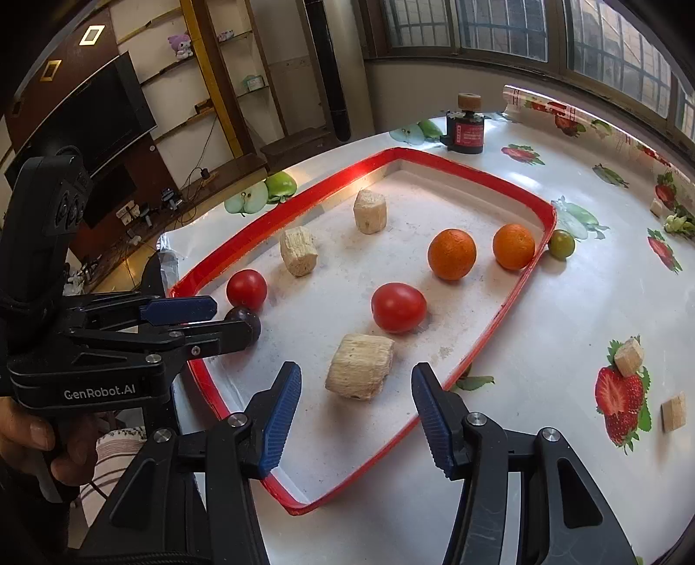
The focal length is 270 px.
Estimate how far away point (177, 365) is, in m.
0.094
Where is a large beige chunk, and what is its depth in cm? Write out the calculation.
Location: (360, 365)
Opposite edges: (351, 397), (369, 335)
Size in pixels = √((369 − 351)² + (397 − 335)²) = 65 px
Real size ≈ 3.4 cm
Depth = focal length × real size ÷ size in pixels = 270 × 3.4 ÷ 65 = 14.1 cm
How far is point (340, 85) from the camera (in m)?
1.372
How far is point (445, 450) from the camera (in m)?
0.070
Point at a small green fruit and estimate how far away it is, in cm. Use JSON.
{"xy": [560, 244], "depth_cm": 17.5}
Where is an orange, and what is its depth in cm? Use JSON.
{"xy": [452, 254], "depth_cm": 16.6}
